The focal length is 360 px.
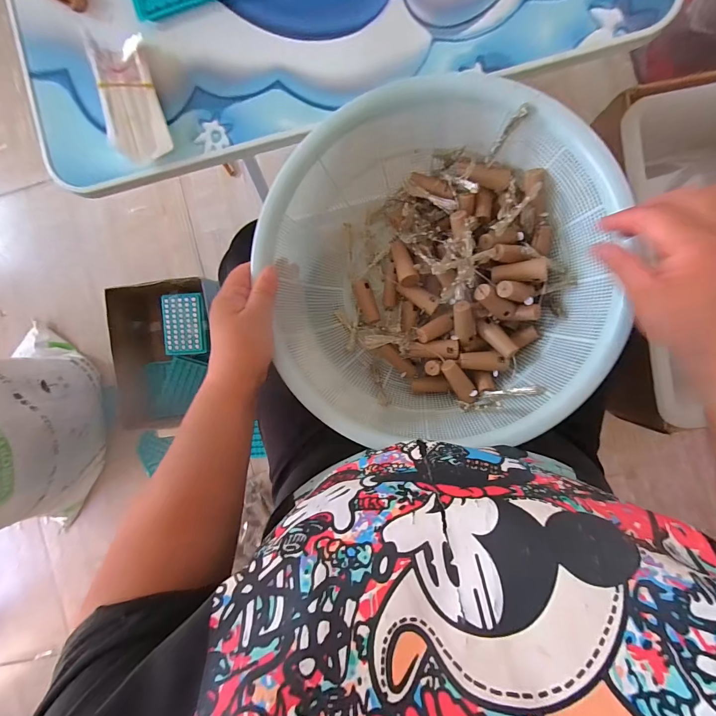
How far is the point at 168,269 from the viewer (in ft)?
2.909

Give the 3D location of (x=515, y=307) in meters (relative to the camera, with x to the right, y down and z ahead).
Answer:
(0.162, -0.052, 0.368)

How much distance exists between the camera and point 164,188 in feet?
2.886

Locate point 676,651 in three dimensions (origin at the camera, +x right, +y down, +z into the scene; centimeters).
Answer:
(12.9, 11.9, 14.5)

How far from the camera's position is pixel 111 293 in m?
0.764

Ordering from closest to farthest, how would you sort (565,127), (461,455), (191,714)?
(191,714), (461,455), (565,127)

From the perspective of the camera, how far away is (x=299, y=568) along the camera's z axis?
185 mm

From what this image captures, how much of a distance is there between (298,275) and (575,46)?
1.054ft

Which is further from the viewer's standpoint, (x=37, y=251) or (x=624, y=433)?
(x=37, y=251)

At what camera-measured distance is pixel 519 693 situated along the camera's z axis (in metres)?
0.148

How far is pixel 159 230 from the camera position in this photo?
891 mm

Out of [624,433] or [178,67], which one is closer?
[178,67]

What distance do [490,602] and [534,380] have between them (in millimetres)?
239

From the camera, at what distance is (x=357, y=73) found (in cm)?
32.8

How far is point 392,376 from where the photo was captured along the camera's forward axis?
42.8 centimetres

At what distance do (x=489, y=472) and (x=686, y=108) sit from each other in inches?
25.98

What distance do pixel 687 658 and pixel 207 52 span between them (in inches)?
20.84

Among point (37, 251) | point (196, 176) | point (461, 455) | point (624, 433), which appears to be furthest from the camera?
point (37, 251)

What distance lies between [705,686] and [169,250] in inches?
41.10

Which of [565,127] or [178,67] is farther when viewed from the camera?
[178,67]

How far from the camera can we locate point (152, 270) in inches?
35.41

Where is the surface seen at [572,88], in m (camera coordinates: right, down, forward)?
(0.476, -0.599, 0.797)

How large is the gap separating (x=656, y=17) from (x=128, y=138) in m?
0.475
